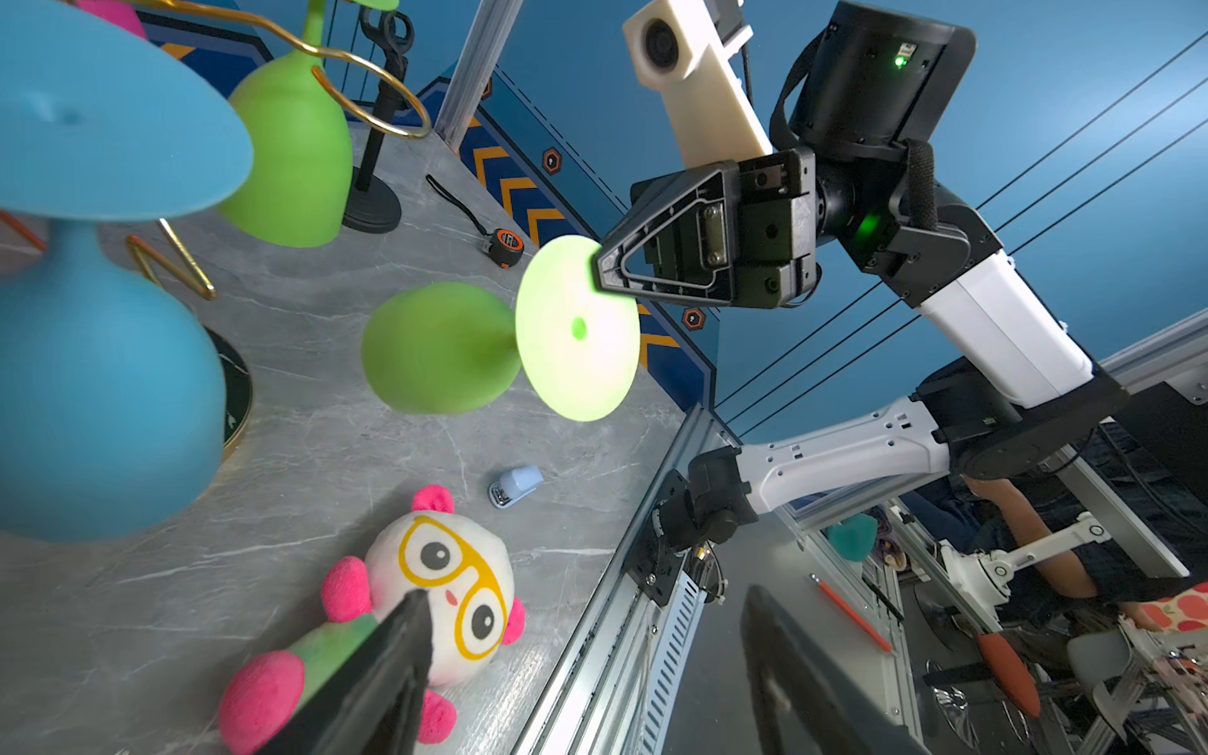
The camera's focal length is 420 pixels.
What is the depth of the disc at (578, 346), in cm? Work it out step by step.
Physical size ~ 7.4 cm
Edge pixels: (575, 236), (580, 420)
Size in pixels = sqrt((580 - 575)**2 + (420 - 236)**2) = 184 px
Distance = focal length * physical size / size in pixels = 420 * 7.4 / 184 = 16.9 cm
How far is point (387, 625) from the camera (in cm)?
7.9
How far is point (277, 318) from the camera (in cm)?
42.9
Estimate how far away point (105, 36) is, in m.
0.117
